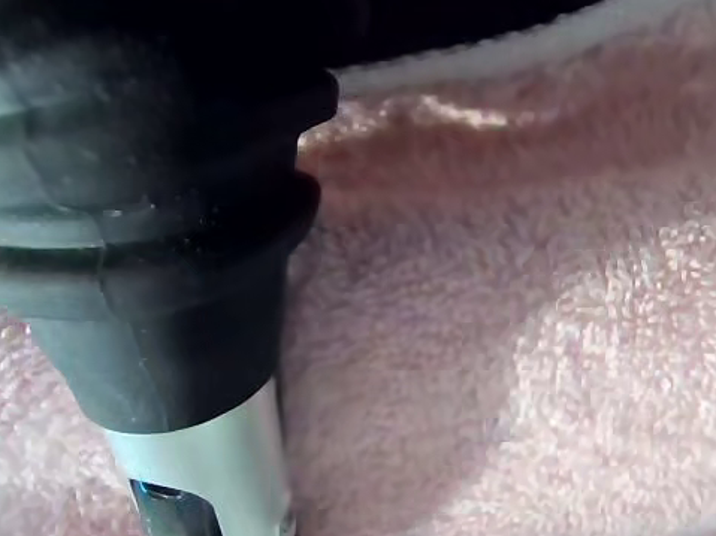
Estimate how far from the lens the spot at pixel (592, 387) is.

0.091 meters

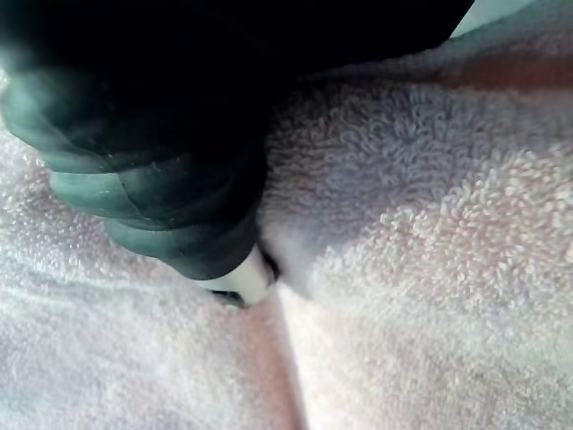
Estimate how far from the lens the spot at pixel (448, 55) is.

0.076 meters

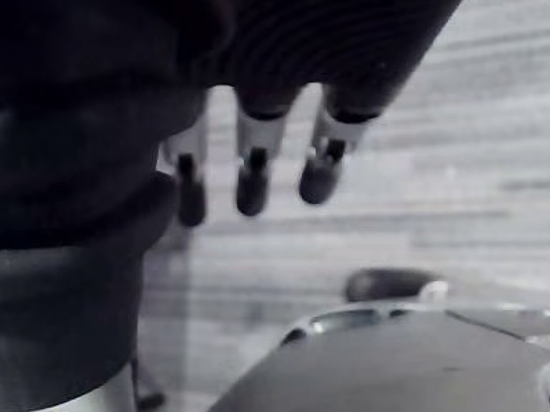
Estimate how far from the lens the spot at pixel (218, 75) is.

0.084 meters

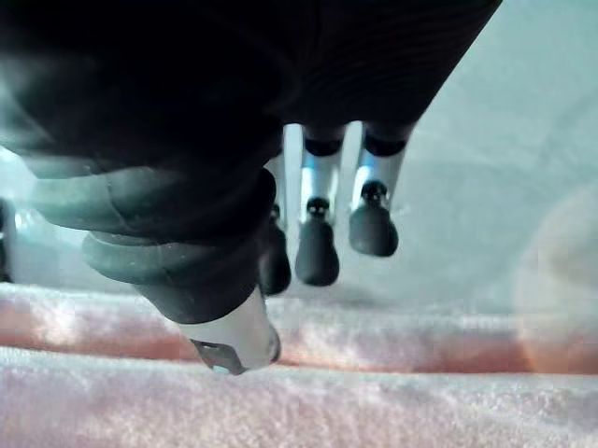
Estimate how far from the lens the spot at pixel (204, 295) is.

0.066 meters

